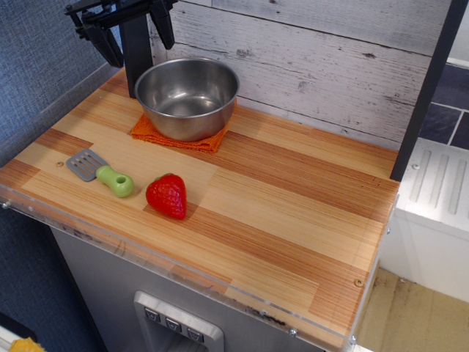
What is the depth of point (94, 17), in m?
0.423
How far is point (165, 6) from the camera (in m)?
0.425
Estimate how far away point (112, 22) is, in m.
0.424
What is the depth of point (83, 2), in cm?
41.4
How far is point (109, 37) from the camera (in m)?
0.441
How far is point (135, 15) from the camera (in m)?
0.425
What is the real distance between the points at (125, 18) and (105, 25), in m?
0.021
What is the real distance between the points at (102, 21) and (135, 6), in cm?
3.5
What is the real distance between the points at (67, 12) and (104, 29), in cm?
3.6
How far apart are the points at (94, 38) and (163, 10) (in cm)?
7.0
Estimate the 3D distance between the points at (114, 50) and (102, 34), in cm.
2.6
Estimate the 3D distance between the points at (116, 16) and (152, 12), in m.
0.035
